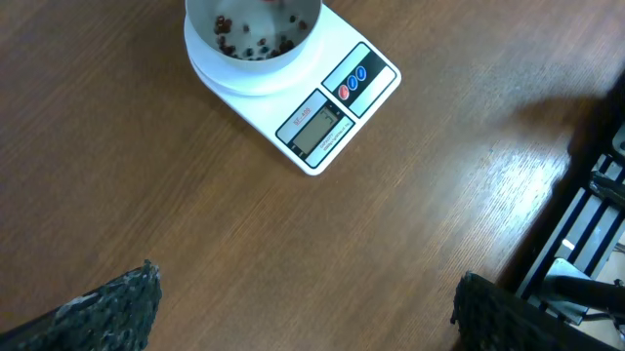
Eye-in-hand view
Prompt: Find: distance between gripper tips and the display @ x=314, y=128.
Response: 249 mm

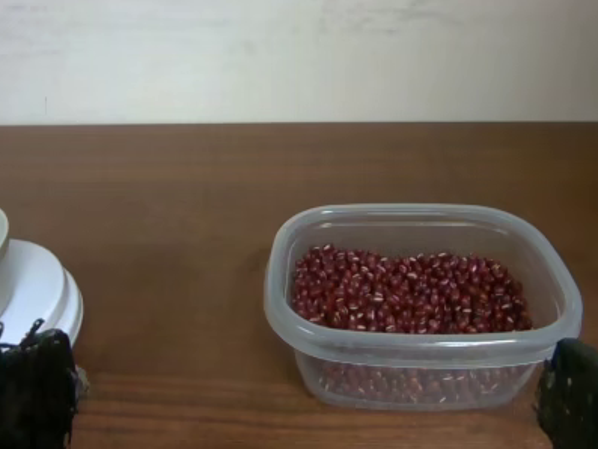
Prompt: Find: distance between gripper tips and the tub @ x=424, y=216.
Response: 230 mm

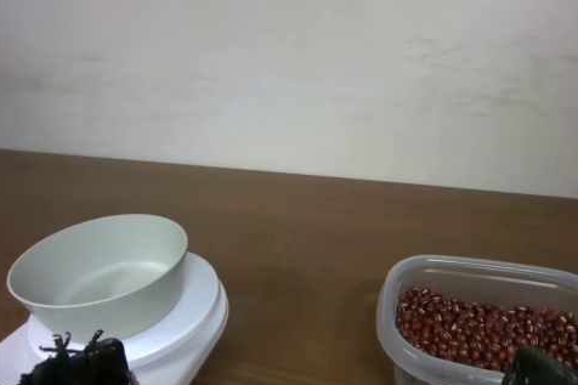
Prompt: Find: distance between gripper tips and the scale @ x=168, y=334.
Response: 226 mm

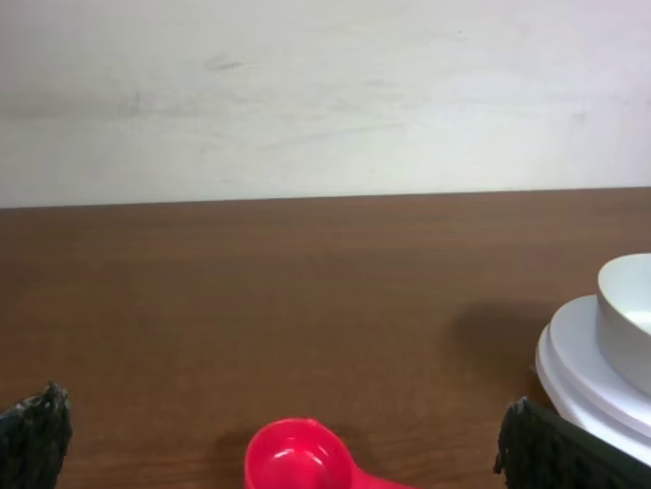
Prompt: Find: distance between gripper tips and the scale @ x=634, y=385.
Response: 265 mm

